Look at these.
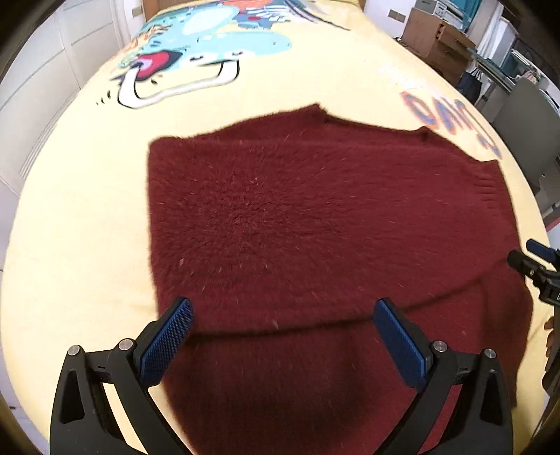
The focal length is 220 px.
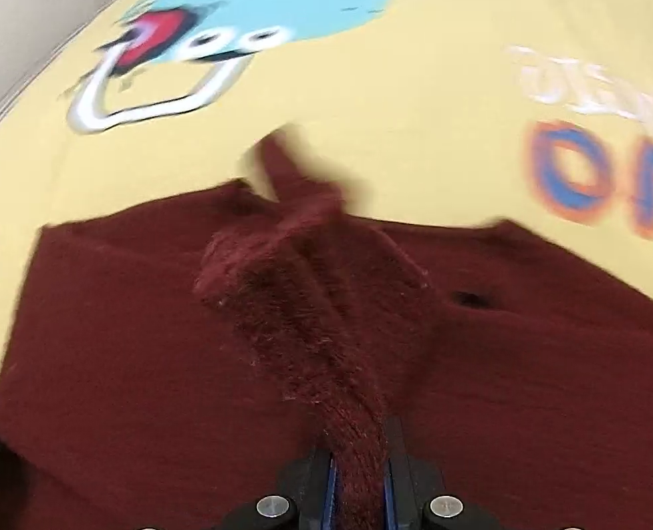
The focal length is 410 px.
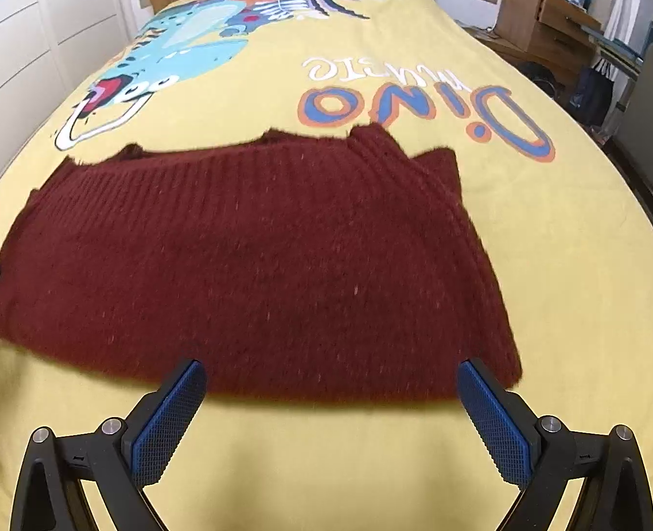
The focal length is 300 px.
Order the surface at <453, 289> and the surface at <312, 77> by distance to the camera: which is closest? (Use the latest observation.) the surface at <453, 289>
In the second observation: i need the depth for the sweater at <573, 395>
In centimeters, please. 16.5 centimetres
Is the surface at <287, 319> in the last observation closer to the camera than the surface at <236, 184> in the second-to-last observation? yes
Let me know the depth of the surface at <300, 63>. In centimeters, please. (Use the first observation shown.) 30.8 centimetres
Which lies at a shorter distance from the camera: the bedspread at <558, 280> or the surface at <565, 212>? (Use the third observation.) the bedspread at <558, 280>
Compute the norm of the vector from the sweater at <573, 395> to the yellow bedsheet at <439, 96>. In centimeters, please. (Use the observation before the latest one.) 25.9 centimetres
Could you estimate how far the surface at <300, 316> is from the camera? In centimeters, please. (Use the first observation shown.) 14.4 centimetres
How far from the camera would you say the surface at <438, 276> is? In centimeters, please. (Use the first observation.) 16.2 centimetres
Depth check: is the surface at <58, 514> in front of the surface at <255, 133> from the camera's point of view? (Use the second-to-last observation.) yes
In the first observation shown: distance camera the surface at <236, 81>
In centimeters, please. 26.8 centimetres
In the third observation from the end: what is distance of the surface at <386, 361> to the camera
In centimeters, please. 13.6 centimetres
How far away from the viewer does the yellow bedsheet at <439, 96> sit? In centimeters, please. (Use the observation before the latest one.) 32.0 centimetres
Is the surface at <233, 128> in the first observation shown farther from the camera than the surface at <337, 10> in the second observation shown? no
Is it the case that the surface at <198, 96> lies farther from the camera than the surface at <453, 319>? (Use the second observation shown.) yes
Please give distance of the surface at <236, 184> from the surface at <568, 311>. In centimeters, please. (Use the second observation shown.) 21.3 centimetres
